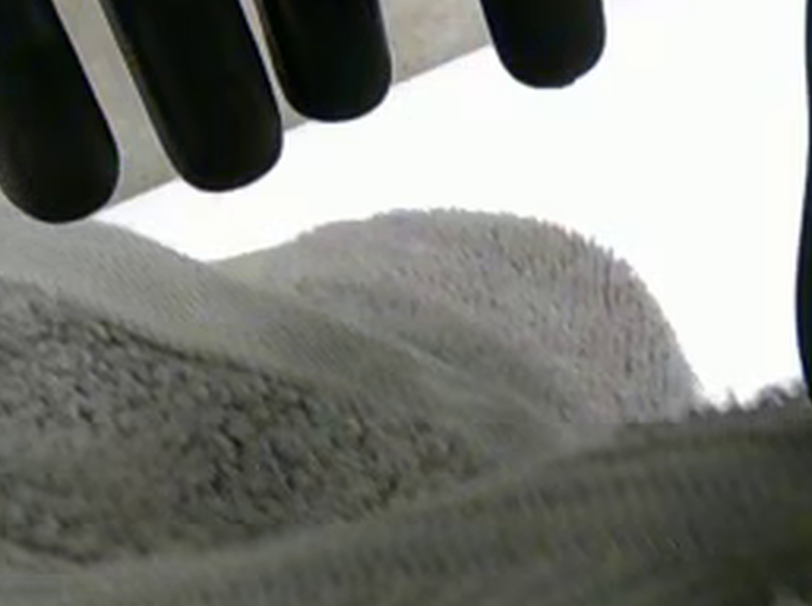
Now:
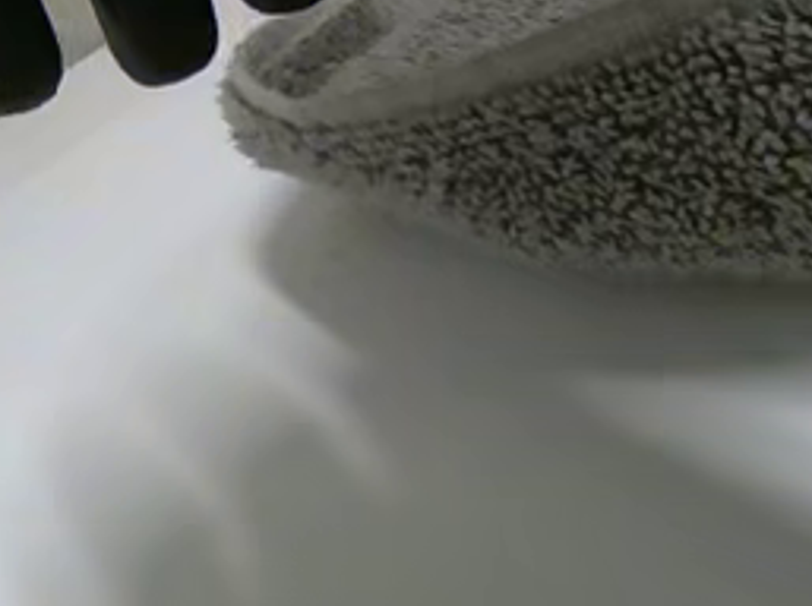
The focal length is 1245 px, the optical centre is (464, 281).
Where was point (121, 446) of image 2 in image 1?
out of view
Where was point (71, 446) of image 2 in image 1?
out of view
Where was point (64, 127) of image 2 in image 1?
out of view
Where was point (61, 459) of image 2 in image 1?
out of view
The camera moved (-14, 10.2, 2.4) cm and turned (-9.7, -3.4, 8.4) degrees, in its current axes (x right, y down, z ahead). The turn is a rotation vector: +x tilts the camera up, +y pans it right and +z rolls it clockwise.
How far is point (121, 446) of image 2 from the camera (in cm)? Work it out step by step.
In image 1: out of view, so can't triangulate
Depth by eye ≈ 27.3 cm
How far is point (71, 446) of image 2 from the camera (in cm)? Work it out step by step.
In image 1: out of view, so can't triangulate
Depth by eye ≈ 28.2 cm
